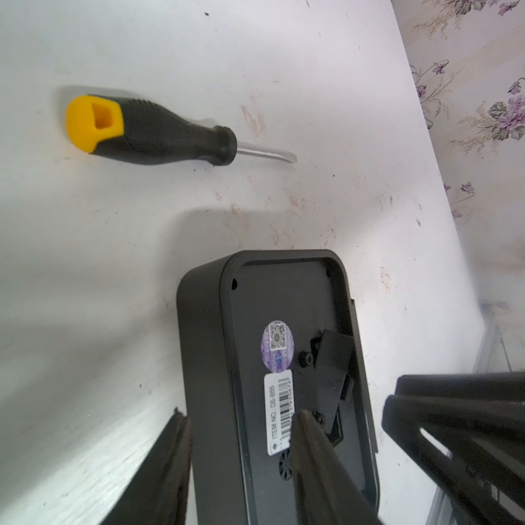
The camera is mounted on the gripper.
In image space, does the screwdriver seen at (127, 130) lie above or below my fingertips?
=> Above.
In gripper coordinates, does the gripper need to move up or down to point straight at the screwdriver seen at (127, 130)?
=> Up.
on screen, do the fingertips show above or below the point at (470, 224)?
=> Below.
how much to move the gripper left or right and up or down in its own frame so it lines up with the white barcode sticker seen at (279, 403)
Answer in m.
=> 0.016m to the right and 0.028m down.
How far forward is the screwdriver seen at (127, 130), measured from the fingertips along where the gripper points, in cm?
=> 6.6cm.
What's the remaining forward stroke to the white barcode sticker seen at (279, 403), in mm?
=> 30mm.
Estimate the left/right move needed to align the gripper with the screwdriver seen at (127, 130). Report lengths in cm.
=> 4.7cm to the left.
